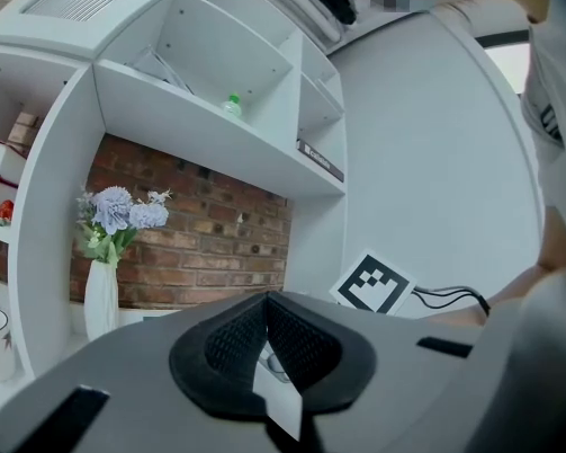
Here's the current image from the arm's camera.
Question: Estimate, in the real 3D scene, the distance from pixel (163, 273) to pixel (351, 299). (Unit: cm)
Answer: 51.0 centimeters.

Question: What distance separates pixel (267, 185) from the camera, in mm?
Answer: 575 millimeters.

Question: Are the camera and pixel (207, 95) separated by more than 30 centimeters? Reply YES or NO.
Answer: YES.

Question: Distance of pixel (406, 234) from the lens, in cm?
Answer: 68.5 centimeters.

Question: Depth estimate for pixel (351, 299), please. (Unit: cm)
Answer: 15.7 centimeters.

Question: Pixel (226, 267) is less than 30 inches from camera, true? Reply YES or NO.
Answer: YES.

